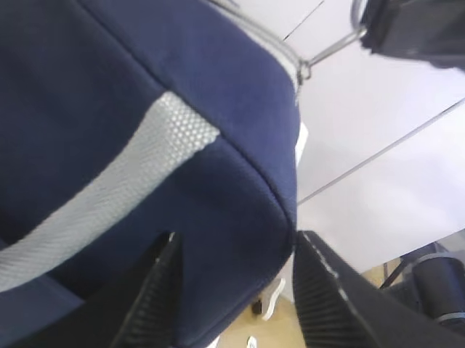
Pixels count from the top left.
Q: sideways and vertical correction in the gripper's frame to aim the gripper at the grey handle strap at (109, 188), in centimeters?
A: Left: 4.4 centimeters, then up: 2.1 centimeters.
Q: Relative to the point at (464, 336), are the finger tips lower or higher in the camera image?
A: Higher.
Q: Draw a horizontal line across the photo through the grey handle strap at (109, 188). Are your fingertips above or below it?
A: Below.
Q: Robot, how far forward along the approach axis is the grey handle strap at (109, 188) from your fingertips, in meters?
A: ~0.008 meters.
